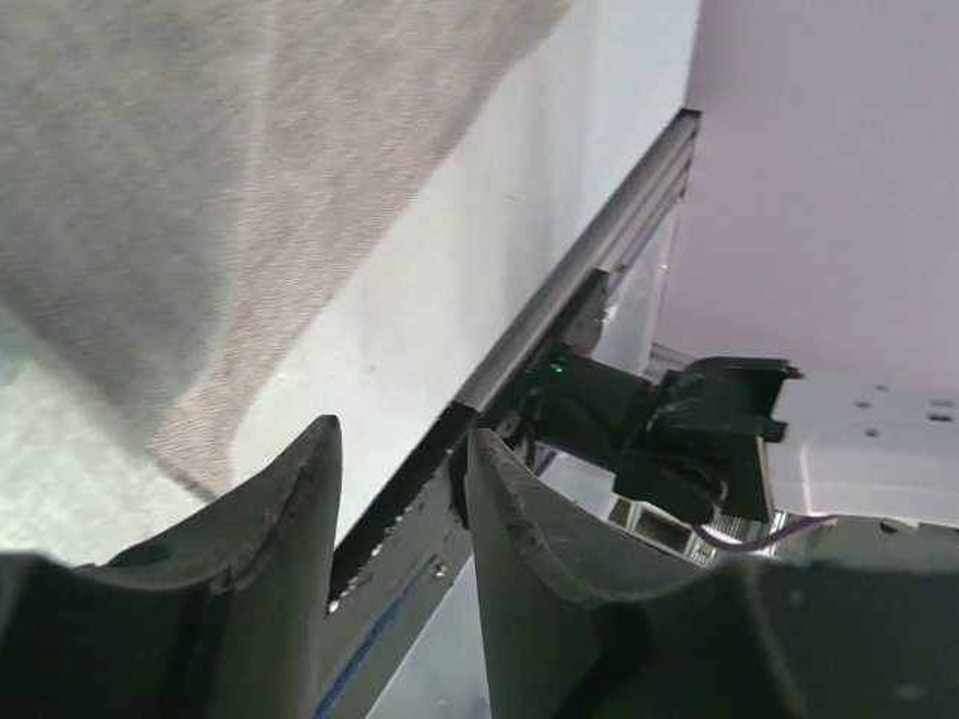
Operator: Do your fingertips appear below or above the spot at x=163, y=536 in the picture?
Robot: Above
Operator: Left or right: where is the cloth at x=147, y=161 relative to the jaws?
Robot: Left
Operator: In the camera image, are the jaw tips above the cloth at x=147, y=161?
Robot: No
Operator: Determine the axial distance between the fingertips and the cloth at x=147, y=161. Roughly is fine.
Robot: Roughly 5 centimeters
